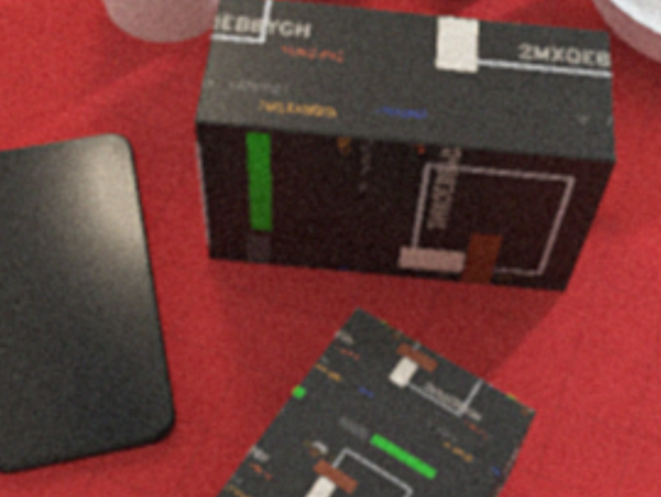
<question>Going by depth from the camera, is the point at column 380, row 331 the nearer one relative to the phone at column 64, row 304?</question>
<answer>yes</answer>
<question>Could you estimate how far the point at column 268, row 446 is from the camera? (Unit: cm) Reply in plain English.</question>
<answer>Along the camera's viewing axis, the point at column 268, row 446 is 39.2 centimetres out.</answer>
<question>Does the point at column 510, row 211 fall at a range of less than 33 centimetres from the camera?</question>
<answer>no</answer>
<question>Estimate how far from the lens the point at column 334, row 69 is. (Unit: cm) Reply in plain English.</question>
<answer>The point at column 334, row 69 has a depth from the camera of 43.7 centimetres.</answer>
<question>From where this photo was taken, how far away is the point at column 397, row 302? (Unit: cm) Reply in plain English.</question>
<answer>From where the picture was taken, the point at column 397, row 302 is about 49.5 centimetres away.</answer>
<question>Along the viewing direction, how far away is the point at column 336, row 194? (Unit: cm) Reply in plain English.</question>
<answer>From the lens, the point at column 336, row 194 is about 45.2 centimetres away.</answer>
